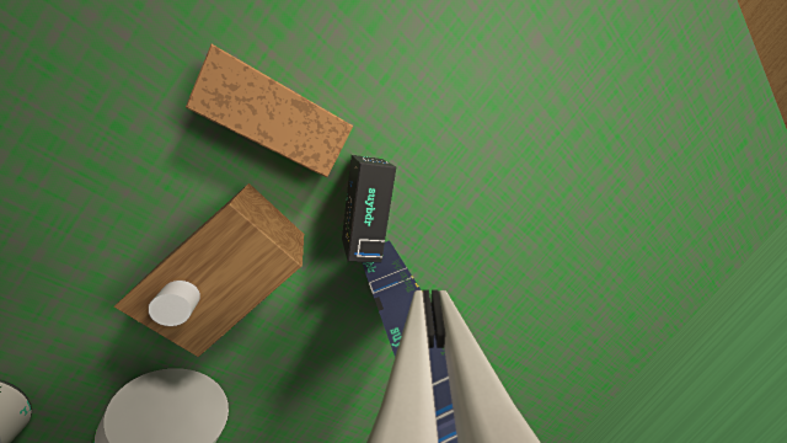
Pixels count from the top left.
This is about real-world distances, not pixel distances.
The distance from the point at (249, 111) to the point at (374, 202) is 83 mm.
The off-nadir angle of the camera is 23 deg.
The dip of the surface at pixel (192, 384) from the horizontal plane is 90 deg.
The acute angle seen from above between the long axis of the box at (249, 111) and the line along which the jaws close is 31 deg.
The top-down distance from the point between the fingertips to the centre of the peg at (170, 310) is 112 mm.
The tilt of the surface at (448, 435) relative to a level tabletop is 0 deg.
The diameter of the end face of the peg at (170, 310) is 18 mm.
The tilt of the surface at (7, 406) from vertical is 0 deg.
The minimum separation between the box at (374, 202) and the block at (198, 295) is 27 mm.
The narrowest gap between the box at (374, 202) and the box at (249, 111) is 10 mm.
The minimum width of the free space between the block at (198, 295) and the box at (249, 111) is 29 mm.
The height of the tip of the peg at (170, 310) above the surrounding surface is 13 mm.
